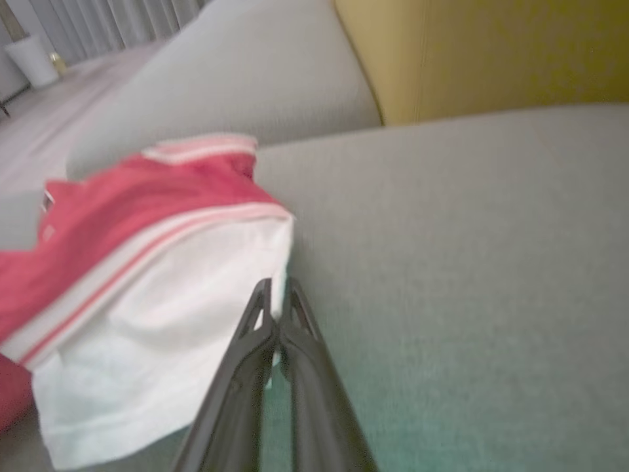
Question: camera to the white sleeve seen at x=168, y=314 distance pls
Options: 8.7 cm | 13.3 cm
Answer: 13.3 cm

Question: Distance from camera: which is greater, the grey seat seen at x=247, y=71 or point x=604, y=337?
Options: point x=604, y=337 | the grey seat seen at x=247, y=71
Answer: the grey seat seen at x=247, y=71

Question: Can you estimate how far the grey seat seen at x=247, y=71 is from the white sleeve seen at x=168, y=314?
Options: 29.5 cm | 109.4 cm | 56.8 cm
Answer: 56.8 cm

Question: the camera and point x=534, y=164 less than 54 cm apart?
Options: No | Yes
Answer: Yes

